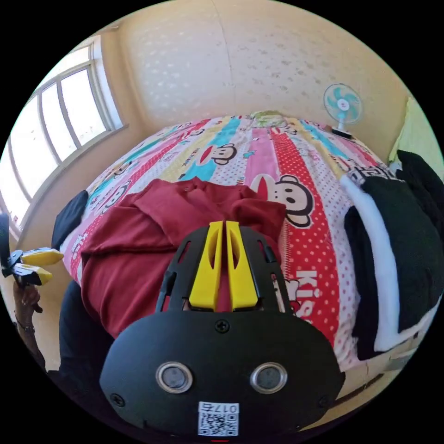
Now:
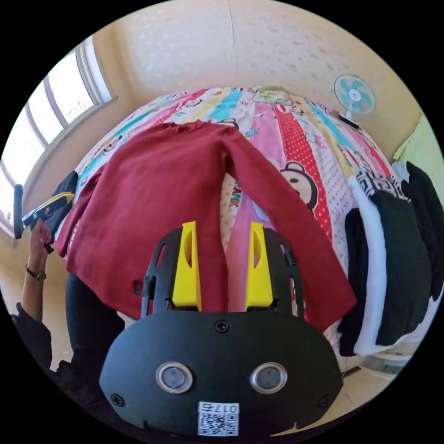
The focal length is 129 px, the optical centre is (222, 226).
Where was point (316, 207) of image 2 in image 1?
[312, 213]
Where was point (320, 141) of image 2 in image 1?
[313, 154]
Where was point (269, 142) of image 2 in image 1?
[264, 160]
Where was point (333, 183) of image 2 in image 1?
[327, 189]
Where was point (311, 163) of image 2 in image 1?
[305, 174]
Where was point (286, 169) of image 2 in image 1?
[281, 181]
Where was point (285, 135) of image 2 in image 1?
[279, 153]
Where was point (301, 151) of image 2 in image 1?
[295, 165]
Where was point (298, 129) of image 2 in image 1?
[291, 146]
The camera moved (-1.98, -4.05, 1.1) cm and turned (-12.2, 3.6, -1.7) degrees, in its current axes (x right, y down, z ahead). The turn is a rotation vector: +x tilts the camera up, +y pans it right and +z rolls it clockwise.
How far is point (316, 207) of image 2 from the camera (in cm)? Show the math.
Match in image 1: (312, 213)
Lens distortion: too large to triangulate
Estimated depth ≈ 25.8 cm
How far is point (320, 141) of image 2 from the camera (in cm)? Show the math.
Match in image 1: (313, 154)
Lens distortion: too large to triangulate
Estimated depth ≈ 36.9 cm
